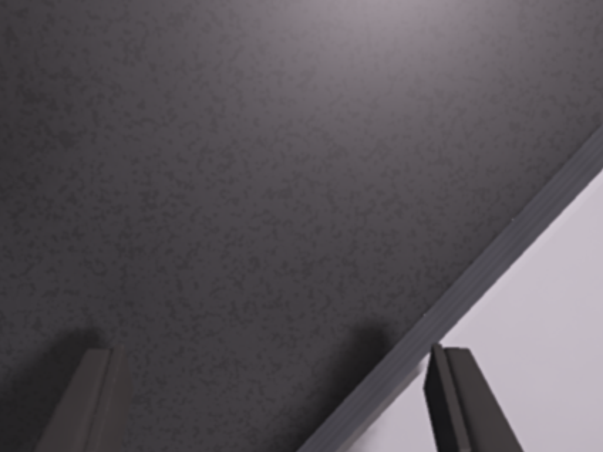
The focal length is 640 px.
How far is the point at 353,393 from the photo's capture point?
189 mm

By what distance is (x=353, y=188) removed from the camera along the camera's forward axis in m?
0.170

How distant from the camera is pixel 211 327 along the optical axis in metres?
0.176

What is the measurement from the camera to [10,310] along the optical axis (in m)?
0.165

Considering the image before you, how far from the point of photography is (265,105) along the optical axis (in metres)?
0.159

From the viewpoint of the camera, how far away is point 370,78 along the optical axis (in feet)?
0.529

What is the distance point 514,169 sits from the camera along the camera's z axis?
0.175 meters

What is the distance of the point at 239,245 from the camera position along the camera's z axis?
6.68 inches

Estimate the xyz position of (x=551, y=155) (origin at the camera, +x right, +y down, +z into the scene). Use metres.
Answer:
(0.068, -0.019, 0.175)

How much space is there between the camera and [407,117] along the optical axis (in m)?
0.166

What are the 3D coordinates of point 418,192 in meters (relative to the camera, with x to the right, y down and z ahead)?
(0.032, -0.009, 0.173)

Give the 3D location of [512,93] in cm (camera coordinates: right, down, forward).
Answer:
(5.5, -3.4, 16.8)
